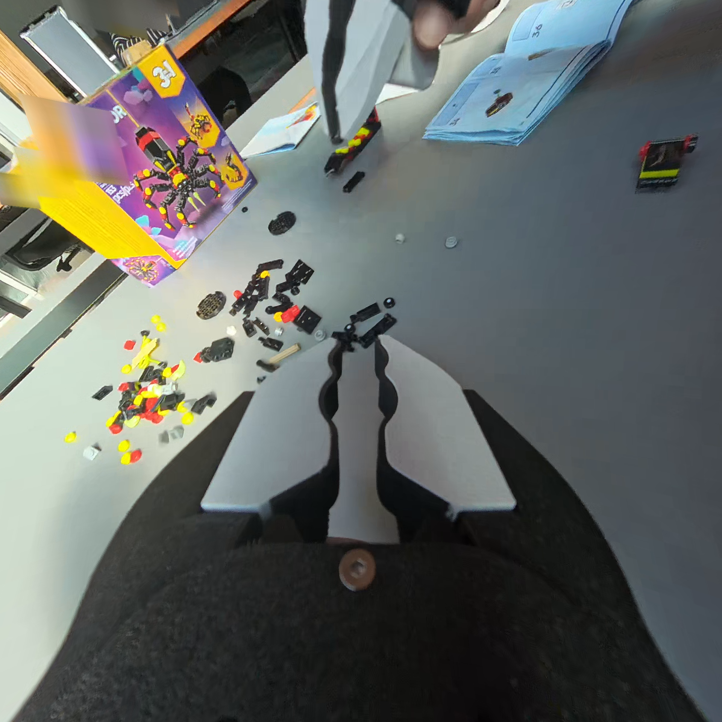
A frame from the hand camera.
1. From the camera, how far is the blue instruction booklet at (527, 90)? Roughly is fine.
26 centimeters
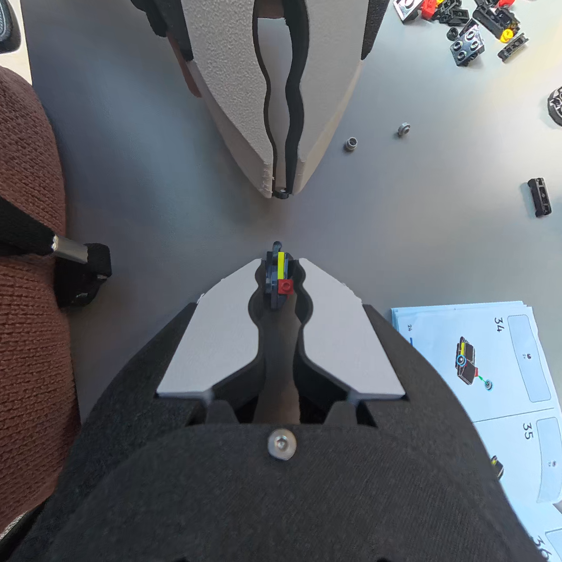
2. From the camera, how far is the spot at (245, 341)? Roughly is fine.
8 centimeters
